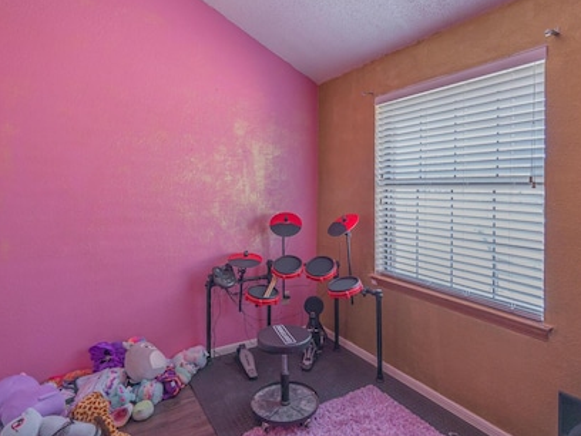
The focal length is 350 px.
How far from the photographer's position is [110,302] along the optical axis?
8.37 feet

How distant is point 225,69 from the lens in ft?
9.44

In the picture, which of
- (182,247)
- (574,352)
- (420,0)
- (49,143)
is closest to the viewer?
(574,352)

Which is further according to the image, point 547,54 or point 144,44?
point 144,44

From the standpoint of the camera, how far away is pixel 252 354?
2.95m

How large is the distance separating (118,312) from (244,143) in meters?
1.62

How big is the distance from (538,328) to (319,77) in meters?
2.62

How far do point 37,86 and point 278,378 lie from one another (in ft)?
8.37

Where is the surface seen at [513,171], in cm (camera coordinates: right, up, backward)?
(121, 25, -183)

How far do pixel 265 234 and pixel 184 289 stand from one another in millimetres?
822

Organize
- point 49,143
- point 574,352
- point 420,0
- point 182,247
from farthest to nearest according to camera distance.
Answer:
point 182,247 → point 49,143 → point 420,0 → point 574,352

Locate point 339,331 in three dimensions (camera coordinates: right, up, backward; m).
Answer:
(0.45, -1.01, -3.16)

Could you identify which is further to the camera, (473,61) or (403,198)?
(403,198)

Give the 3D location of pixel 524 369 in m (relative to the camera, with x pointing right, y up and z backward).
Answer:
(1.21, -0.77, -1.77)

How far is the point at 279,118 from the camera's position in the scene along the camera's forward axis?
3.18 m

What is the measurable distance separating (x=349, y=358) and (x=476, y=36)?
2.47 meters

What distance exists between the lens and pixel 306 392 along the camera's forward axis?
2290 millimetres

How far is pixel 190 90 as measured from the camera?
2.73 meters

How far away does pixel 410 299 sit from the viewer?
2.43 meters

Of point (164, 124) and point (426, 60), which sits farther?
point (164, 124)

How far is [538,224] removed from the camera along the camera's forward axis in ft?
5.66

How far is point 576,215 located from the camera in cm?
155

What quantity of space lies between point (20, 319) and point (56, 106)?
4.52 feet
